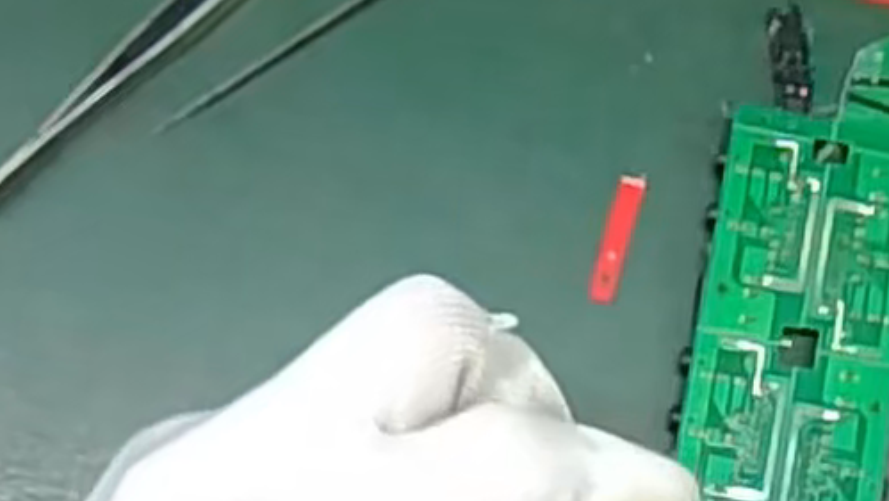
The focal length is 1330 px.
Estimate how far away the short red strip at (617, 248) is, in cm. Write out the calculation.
Opposite edges: (634, 176), (598, 305)
Actual span ~ 2.8 cm
Span in the image = sqrt((634 - 598)**2 + (305 - 176)**2) = 134 px
Depth = focal length * actual span / span in the image = 1330 * 2.8 / 134 = 27.8 cm
